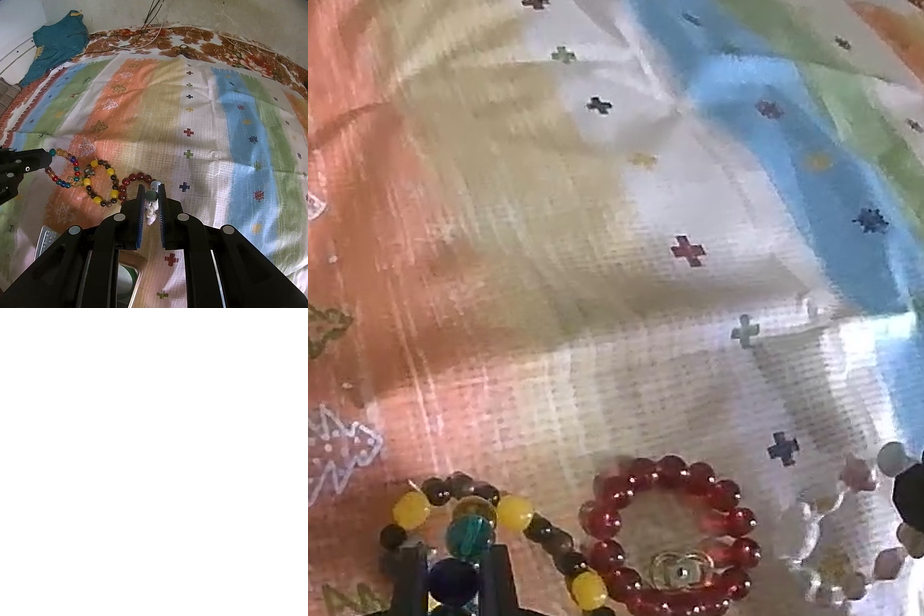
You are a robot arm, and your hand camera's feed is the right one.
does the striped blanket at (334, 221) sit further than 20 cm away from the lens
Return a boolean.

true

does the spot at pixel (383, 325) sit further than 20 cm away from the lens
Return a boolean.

true

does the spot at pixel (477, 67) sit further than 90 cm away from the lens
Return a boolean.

false

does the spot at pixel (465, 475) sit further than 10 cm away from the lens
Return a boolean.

true

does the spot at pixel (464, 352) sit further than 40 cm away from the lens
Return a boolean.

false

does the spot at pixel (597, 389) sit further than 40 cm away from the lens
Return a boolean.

false

